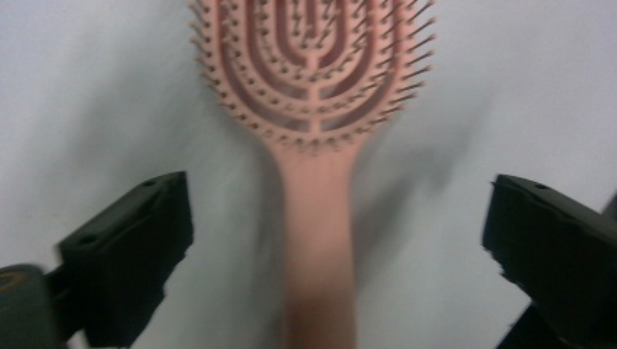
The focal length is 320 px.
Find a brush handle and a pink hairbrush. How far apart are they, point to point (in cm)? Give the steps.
Brush handle: at (320, 314), depth ≈ 9.9 cm
Pink hairbrush: at (309, 61), depth ≈ 9.8 cm
Difference in the image plane ≈ 7.9 cm
Depth difference = 9.9 − 9.8 = 0.1 cm
Distance = √(difference in the image plane² + depth difference²) = √(7.9² + 0.1²) = 7.9 cm
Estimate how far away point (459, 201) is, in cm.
12.5
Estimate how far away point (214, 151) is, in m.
0.12
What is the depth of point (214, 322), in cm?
12.8
